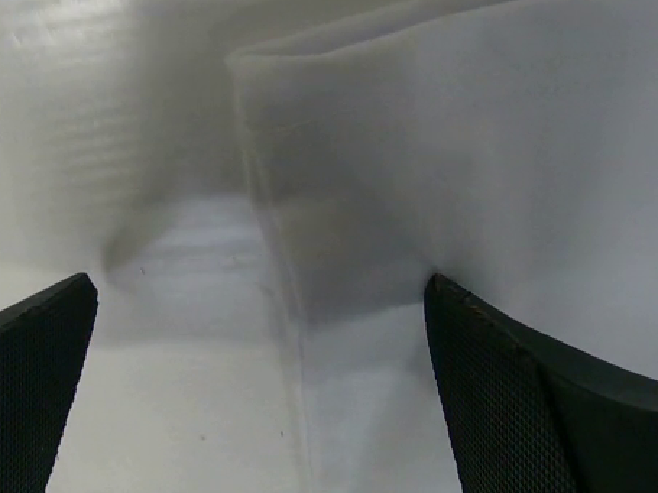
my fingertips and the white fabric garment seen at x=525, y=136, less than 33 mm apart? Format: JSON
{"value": false}
